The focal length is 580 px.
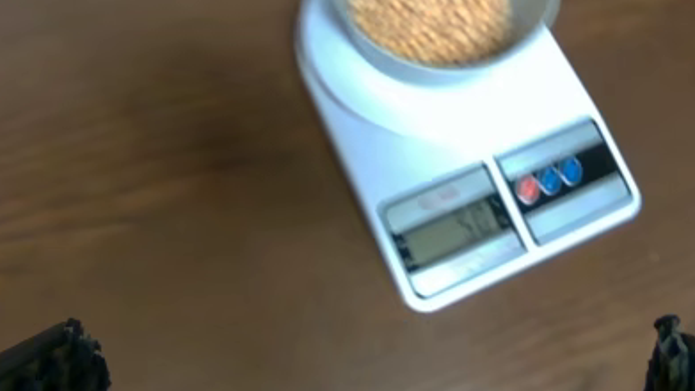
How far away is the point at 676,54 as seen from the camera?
0.373 meters

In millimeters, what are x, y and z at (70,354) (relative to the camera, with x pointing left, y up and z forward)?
(43, -25, 94)

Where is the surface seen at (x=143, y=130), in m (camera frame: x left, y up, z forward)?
(0.123, 0.040, 0.354)

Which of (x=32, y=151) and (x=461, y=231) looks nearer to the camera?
(x=461, y=231)

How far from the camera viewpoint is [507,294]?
0.327 m

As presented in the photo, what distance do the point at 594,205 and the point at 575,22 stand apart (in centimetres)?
13.5

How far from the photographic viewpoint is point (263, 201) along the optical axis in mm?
342

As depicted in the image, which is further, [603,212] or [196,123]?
[196,123]

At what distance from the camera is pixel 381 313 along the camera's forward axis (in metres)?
0.324

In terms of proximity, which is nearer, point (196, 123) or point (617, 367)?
point (617, 367)

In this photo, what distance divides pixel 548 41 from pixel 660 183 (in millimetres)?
112

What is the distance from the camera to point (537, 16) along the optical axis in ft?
0.957

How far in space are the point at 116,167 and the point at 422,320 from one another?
198 millimetres

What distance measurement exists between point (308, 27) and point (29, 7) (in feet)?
0.633

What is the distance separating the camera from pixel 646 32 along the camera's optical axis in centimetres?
37.7

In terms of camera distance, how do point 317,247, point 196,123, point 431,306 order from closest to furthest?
point 431,306 → point 317,247 → point 196,123

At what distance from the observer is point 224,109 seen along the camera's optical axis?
0.359 meters

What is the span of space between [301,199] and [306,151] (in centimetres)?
3.0

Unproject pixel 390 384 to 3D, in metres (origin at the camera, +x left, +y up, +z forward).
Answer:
(-0.023, -0.101, 0.313)

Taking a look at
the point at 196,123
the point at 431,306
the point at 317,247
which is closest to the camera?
the point at 431,306

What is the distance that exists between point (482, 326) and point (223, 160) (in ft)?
0.584

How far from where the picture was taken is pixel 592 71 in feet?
1.207

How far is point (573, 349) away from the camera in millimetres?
318
